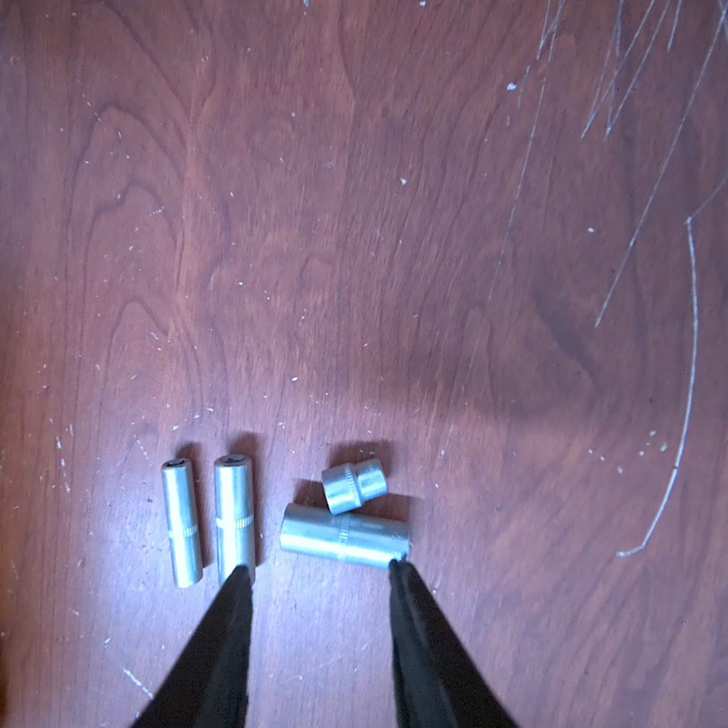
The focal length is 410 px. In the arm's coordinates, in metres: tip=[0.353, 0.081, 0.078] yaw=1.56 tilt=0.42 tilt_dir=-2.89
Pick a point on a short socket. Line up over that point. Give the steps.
Short socket: at (354, 484)
Where the gripper would land: (350, 501)
Error right in the image: about 0.001 m
Error up in the image: about 0.006 m
Image right, in the arm's axes = (cos(yaw), sin(yaw)) = (cos(1.56), sin(1.56)) = (0.011, 1.000)
Image up, in the arm's axes = (-sin(yaw), cos(yaw)) = (-1.000, 0.011)
Move = error right * image right + error up * image up = 0.001 * (0.011, 1.000) + 0.006 * (-1.000, 0.011) = (-0.006, 0.001) m
Goal = tip + move = (0.353, 0.081) + (-0.006, 0.001) = (0.347, 0.082) m
Length of the move = sqrt((-0.006)^2 + 0.001^2) = 0.006 m
Lined up already (within 0.02 m)? 0.006 < 0.02, so yes
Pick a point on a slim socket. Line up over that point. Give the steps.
Slim socket: at (235, 511)
Where the gripper would land: (350, 501)
Error right in the image: about -0.044 m
Error up in the image: about -0.006 m
Image right, in the arm's axes = (cos(yaw), sin(yaw)) = (cos(1.56), sin(1.56)) = (0.011, 1.000)
Image up, in the arm's axes = (-sin(yaw), cos(yaw)) = (-1.000, 0.011)
Move = error right * image right + error up * image up = -0.044 * (0.011, 1.000) + (-0.006) * (-1.000, 0.011) = (0.006, -0.044) m
Goal = tip + move = (0.353, 0.081) + (0.006, -0.044) = (0.359, 0.037) m
Length of the move = sqrt(0.006^2 + (-0.044)^2) = 0.044 m
Lined up already (within 0.02 m)? 0.044 >= 0.02, so no
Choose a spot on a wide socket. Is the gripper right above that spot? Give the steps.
Wide socket: at (343, 538)
Where the gripper would land: (350, 501)
Error right in the image: about -0.003 m
Error up in the image: about -0.012 m
Image right, in the arm's axes = (cos(yaw), sin(yaw)) = (cos(1.56), sin(1.56)) = (0.011, 1.000)
Image up, in the arm's axes = (-sin(yaw), cos(yaw)) = (-1.000, 0.011)
Move = error right * image right + error up * image up = -0.003 * (0.011, 1.000) + (-0.012) * (-1.000, 0.011) = (0.012, -0.003) m
Goal = tip + move = (0.353, 0.081) + (0.012, -0.003) = (0.365, 0.078) m
Length of the move = sqrt(0.012^2 + (-0.003)^2) = 0.012 m
Lined up (within 0.02 m)? 0.012 < 0.02, so yes
